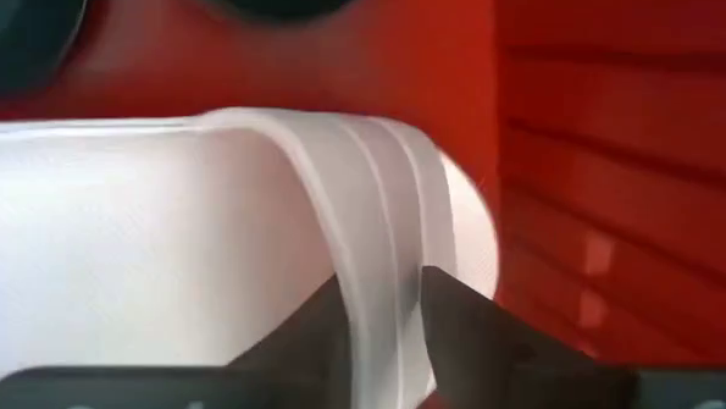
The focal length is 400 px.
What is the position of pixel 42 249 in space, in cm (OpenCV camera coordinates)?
(-10.5, 1.5, 12.6)

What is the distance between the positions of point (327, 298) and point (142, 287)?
92mm

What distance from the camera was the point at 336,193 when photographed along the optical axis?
0.341ft

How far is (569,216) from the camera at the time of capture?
0.518ft

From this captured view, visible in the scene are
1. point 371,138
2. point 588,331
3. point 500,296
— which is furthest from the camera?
point 500,296

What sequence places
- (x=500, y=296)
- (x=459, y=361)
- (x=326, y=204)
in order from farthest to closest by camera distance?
(x=500, y=296), (x=326, y=204), (x=459, y=361)

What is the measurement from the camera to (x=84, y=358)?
13.6 centimetres

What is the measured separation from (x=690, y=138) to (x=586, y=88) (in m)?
0.04

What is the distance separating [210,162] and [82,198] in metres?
0.04

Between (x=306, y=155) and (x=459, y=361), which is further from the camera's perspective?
(x=306, y=155)

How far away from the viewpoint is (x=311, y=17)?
5.64 inches

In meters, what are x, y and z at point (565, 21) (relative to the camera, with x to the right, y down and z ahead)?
(0.069, -0.063, 0.137)

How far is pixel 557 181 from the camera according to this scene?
0.522 feet

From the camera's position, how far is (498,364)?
0.06 m

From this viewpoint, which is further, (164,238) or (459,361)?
(164,238)

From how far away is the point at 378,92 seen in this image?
164mm

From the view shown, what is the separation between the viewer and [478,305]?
80 mm

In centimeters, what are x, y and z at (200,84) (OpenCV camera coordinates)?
(-5.7, -4.2, 13.8)

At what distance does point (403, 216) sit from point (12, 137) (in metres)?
0.12

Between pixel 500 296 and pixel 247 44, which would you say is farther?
pixel 500 296

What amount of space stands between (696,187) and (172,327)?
0.17 m

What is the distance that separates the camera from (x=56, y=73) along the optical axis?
11.9 centimetres

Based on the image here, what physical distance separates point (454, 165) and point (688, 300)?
0.309ft
